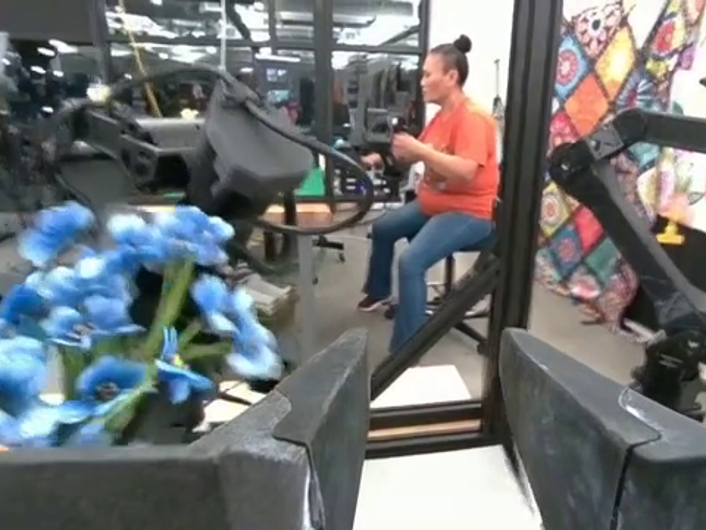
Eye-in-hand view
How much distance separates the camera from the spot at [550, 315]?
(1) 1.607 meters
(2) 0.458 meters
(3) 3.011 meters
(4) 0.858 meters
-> 3
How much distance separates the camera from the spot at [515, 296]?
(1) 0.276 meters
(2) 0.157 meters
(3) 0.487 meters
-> 3
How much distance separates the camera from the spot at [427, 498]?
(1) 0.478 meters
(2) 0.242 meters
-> 1
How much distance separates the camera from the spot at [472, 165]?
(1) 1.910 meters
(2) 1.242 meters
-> 1
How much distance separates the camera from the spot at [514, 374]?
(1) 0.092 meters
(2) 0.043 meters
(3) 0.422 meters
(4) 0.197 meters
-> 1
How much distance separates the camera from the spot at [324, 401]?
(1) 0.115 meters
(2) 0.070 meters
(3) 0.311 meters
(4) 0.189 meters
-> 2
